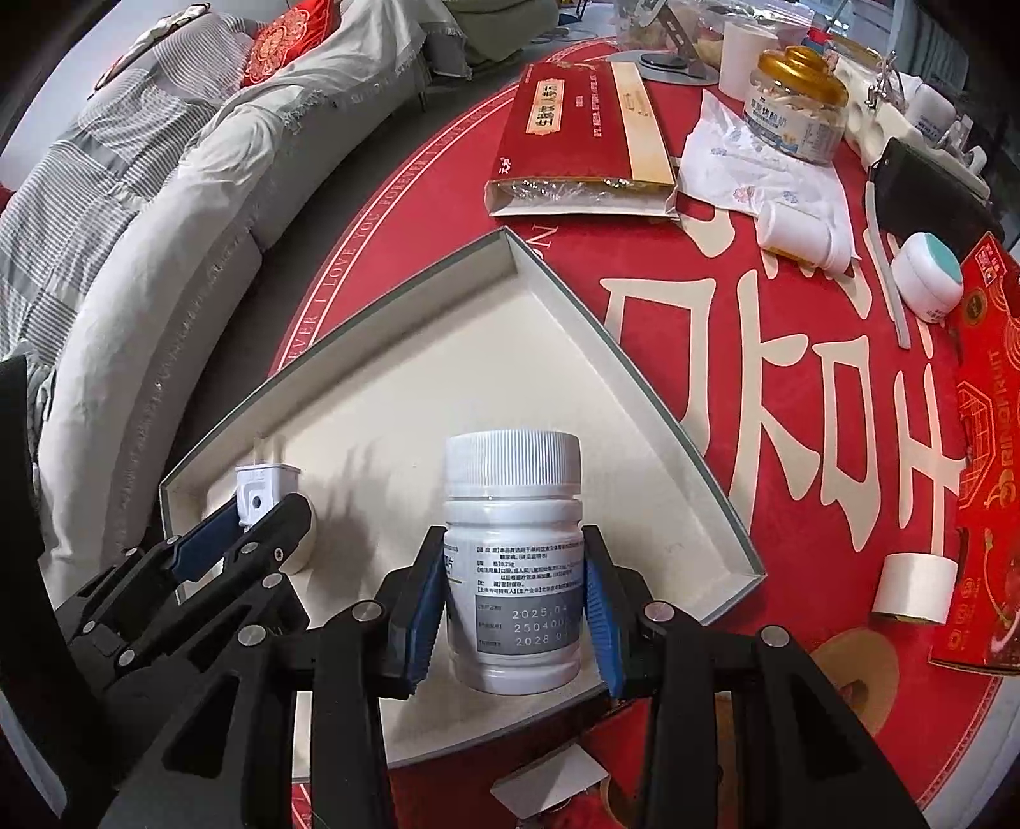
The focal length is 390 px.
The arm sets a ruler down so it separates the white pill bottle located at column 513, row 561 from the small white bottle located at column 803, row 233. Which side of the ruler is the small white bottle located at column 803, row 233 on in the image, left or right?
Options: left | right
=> right
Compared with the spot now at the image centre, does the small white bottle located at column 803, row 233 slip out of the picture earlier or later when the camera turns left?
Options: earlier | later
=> earlier
